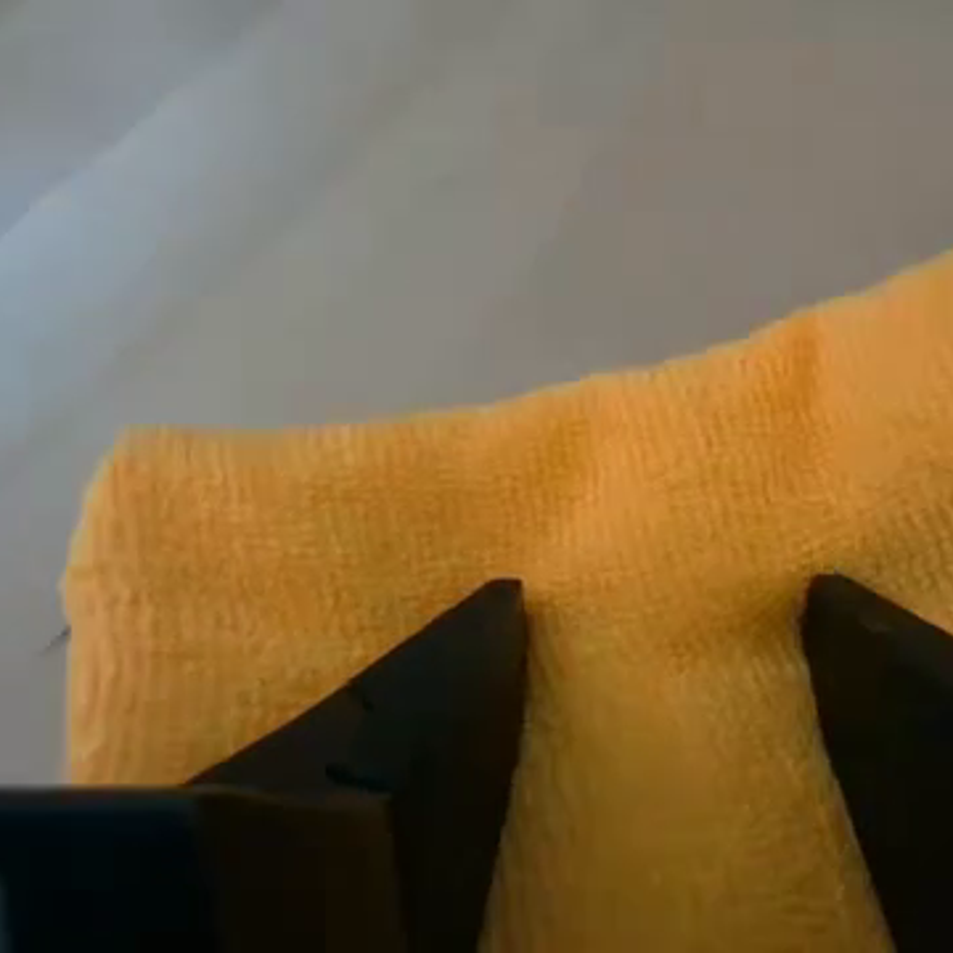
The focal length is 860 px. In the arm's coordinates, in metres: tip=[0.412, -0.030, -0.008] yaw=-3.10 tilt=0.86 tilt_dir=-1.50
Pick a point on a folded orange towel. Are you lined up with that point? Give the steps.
Folded orange towel: at (795, 554)
Spot straight below the gripper: (666, 633)
Offset right in the picture ~ 0.015 m
Offset up in the picture ~ 0.006 m
Picture right, in the arm's axes = (cos(yaw), sin(yaw)) = (cos(-3.10), sin(-3.10)) = (-0.999, -0.042)
Picture up, in the arm's axes = (-sin(yaw), cos(yaw)) = (0.042, -0.999)
Move = offset right * picture right + offset up * picture up = 0.015 * (-0.999, -0.042) + 0.006 * (0.042, -0.999) = (-0.015, -0.007) m
Goal = tip + move = (0.412, -0.030) + (-0.015, -0.007) = (0.397, -0.037) m
Length of the move = sqrt((-0.015)**2 + (-0.007)**2) = 0.017 m
Lined up (within 0.02 m)? 0.017 < 0.02, so yes
